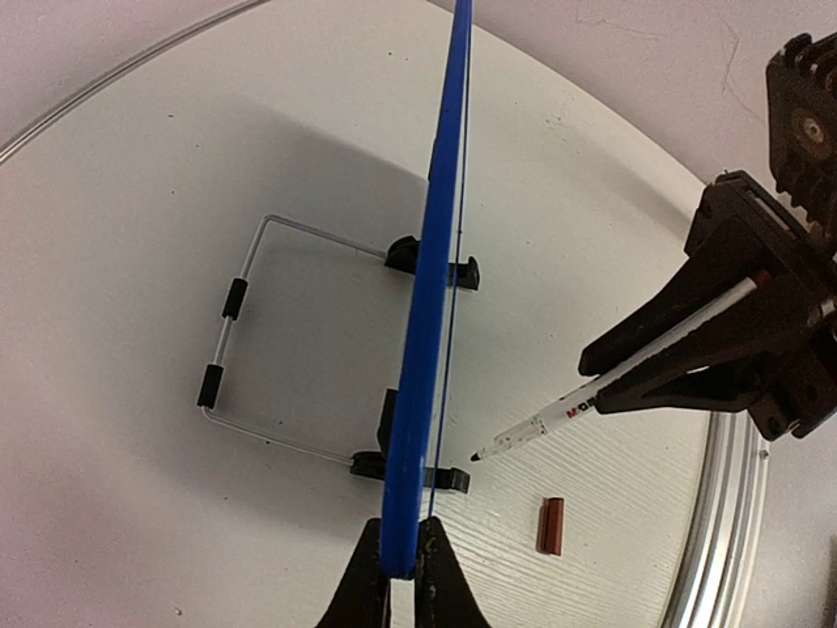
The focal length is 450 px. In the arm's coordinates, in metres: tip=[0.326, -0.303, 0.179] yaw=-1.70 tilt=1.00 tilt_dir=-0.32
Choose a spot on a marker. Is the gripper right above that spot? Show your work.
Marker: pixel (555, 415)
Going straight down, the gripper lands at: (328, 535)
Error right in the picture ≈ 0.060 m
Error up in the picture ≈ 0.038 m
Picture right, in the arm's axes = (cos(yaw), sin(yaw)) = (cos(-1.70), sin(-1.70)) = (-0.129, -0.992)
Picture up, in the arm's axes = (-sin(yaw), cos(yaw)) = (0.992, -0.129)
Move = error right × picture right + error up × picture up = 0.060 × (-0.129, -0.992) + 0.038 × (0.992, -0.129) = (0.030, -0.064) m
Target = tip + move = (0.326, -0.303) + (0.030, -0.064) = (0.356, -0.367) m
Distance to move = √(0.030² + (-0.064)²) = 0.071 m
Lined up (within 0.02 m)? 0.071 ≥ 0.02, so no
